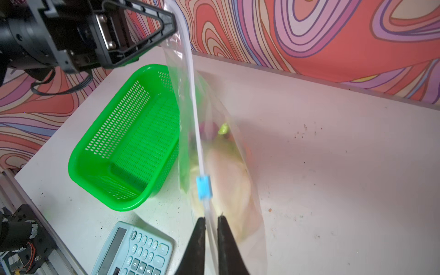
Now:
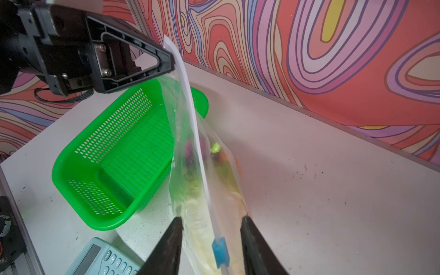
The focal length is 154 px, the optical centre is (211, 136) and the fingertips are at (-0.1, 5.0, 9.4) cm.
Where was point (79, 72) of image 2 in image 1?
[84, 49]
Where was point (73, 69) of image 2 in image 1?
[78, 46]
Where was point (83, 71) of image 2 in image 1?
[87, 48]
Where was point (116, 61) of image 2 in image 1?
[118, 33]
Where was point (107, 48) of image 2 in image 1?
[108, 19]
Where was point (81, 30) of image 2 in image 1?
[81, 0]
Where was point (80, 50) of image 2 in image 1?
[79, 28]
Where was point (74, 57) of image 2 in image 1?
[75, 35]
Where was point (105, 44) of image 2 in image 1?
[106, 15]
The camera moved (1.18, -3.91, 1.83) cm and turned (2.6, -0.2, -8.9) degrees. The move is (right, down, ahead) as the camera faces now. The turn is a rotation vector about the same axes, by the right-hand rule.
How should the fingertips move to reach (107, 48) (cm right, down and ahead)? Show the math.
Same point in image 1: (108, 19)
Lens distortion: small, but non-square pixels can throw off triangulation
Depth by eye ≈ 15.1 cm
Right of the camera ≈ -10.1 cm
Down from the camera ≈ -8.2 cm
From the fingertips = (right, down, depth) − fingertips = (-10.1, -8.2, 15.1) − (-0.1, 5.0, 9.4) = (-10.0, -13.2, 5.7) cm
Between the fingers? no
